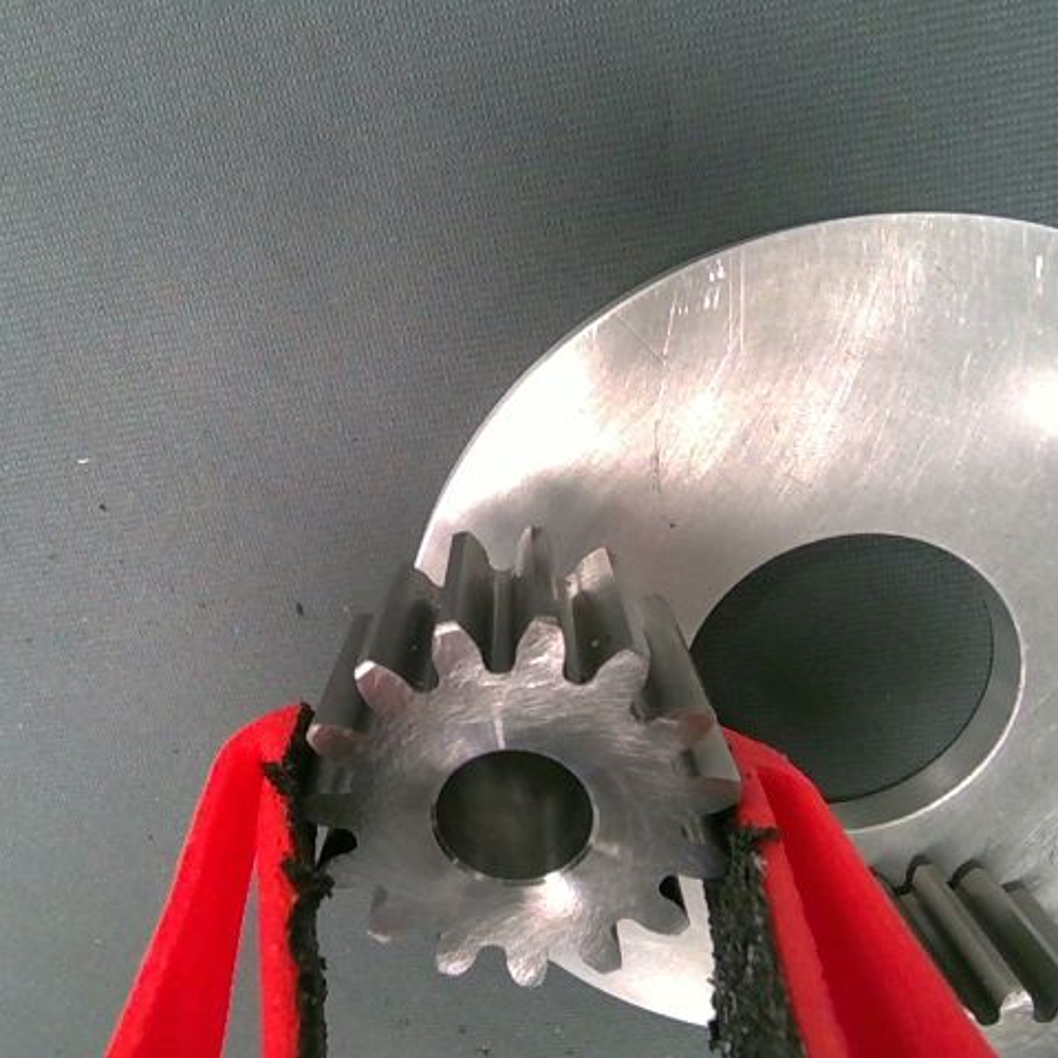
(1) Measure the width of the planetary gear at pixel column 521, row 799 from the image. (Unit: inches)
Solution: 1.4
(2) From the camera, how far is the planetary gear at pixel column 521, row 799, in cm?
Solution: 8.4
